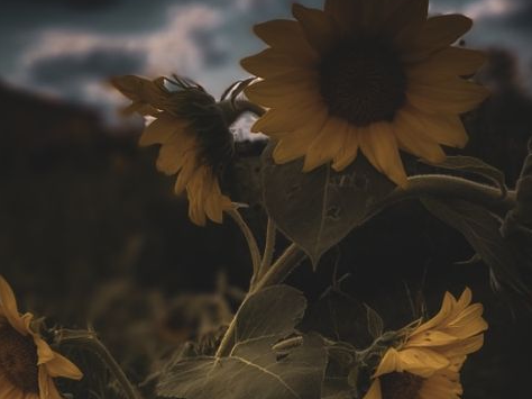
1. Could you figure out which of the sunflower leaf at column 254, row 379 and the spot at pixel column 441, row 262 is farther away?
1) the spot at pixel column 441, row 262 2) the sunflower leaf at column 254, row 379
1
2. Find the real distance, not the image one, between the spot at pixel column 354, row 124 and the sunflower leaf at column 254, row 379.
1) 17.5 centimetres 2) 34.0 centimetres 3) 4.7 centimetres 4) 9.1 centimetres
1
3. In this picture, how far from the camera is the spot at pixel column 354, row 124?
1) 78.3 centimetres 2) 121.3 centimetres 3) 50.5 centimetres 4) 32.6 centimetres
3
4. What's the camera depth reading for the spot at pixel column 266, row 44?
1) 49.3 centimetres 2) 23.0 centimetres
1
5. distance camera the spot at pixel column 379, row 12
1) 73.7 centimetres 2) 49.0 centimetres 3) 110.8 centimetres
2
